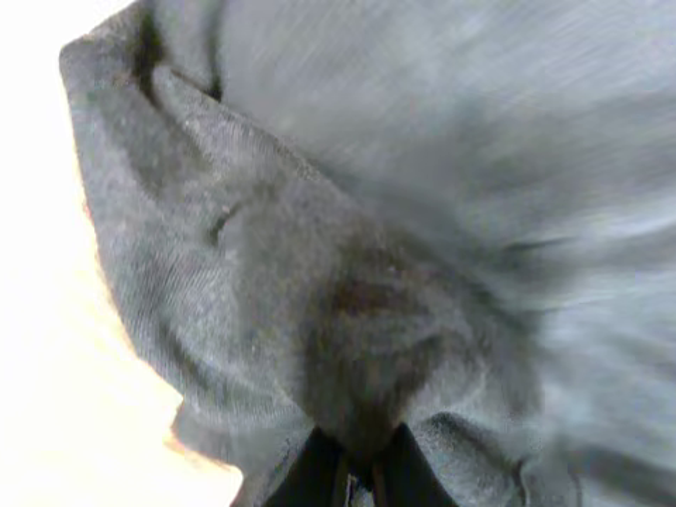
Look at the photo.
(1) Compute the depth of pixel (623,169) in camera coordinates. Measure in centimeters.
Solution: 12
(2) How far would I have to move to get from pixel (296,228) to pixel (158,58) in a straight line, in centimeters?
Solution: 6
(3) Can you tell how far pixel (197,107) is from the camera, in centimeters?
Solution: 13
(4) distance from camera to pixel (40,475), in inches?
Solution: 6
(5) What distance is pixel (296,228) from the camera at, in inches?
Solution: 5
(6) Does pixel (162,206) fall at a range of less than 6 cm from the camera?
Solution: no
